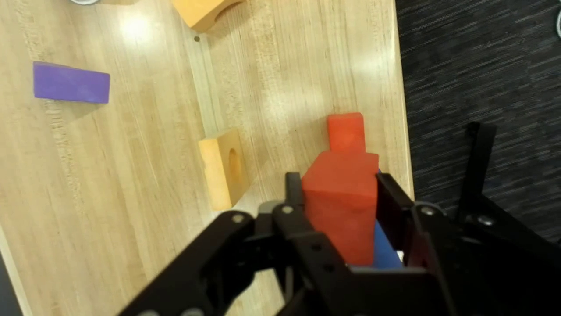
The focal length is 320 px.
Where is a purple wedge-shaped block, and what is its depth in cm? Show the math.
Pixel: (63, 82)
Edges: (69, 100), (72, 68)
Apparent span = √((72 - 69)² + (100 - 68)²) = 32 px
Physical span ≈ 3.7 cm
Distance = focal length · physical span / apparent span = 320 · 3.7 / 32 = 37.0 cm
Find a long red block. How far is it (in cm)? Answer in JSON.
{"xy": [339, 184], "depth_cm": 15.7}
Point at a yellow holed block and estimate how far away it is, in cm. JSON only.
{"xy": [221, 146], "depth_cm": 32.3}
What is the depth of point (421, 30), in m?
1.23
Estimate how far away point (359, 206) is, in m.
0.15
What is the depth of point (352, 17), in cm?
34.5
